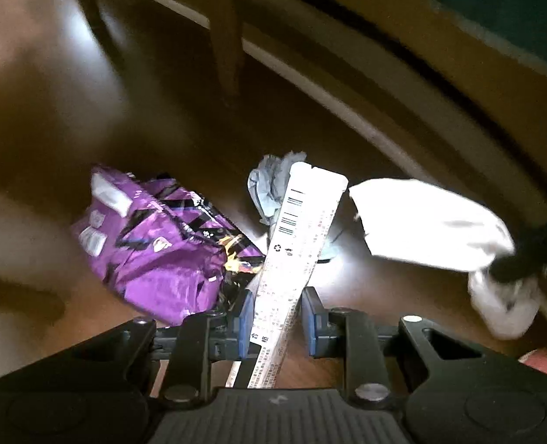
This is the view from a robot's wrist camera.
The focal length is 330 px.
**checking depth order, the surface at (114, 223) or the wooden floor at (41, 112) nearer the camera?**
The surface at (114, 223).

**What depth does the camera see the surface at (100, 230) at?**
Approximately 28.5 cm.

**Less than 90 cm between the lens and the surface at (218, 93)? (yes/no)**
Yes.

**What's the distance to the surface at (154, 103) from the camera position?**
Approximately 38.1 cm.

